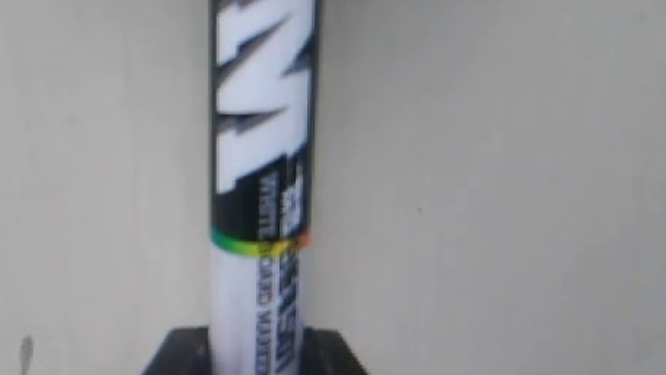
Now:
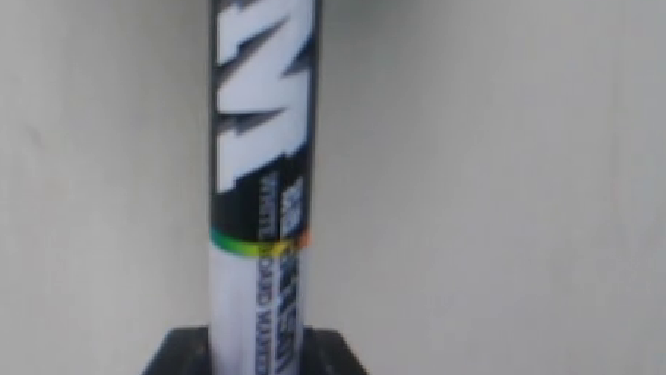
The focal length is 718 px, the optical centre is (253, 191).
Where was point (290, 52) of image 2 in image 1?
moved
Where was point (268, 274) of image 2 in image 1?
moved
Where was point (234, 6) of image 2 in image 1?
moved
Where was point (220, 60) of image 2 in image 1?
moved
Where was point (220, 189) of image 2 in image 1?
moved
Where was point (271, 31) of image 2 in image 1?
moved
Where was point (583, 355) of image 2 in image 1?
out of view
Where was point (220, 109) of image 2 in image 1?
moved
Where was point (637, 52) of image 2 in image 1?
out of view
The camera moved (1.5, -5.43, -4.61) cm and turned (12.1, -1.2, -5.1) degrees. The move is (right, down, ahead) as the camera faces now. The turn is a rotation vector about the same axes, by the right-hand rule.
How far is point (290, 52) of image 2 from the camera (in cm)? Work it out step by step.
In image 1: it moved, so can't triangulate
Estimated depth ≈ 8.9 cm
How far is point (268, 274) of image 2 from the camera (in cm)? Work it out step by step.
In image 1: it moved, so can't triangulate
Estimated depth ≈ 9.9 cm
